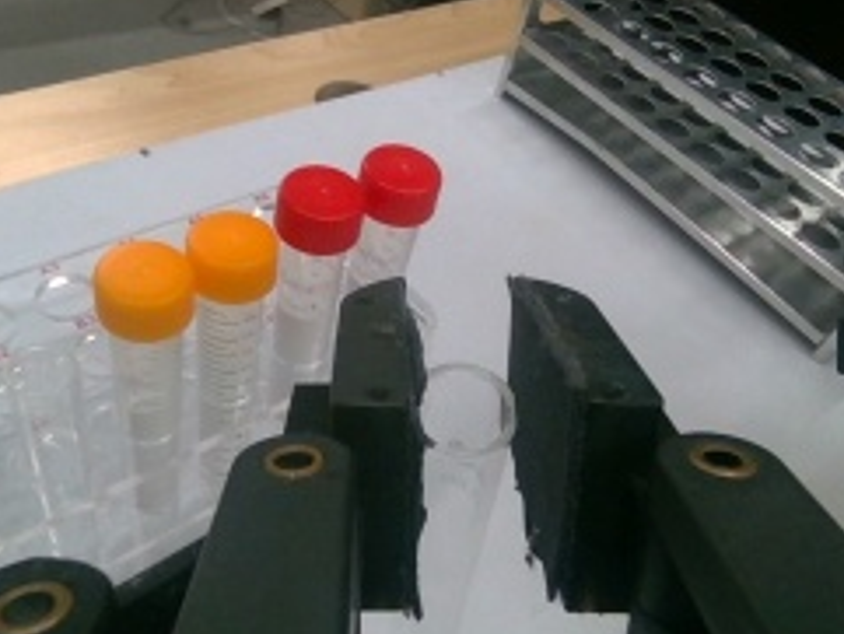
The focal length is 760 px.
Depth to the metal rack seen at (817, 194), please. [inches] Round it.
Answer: That's 15 inches.
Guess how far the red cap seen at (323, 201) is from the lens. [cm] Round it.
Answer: The camera is 18 centimetres from the red cap seen at (323, 201).
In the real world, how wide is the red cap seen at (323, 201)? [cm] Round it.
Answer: About 2 centimetres across.
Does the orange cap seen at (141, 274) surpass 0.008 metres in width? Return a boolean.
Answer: True
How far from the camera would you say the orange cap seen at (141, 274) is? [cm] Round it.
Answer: Estimated at 16 centimetres.
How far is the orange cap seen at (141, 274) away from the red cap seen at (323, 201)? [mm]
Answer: My estimate is 45 millimetres.
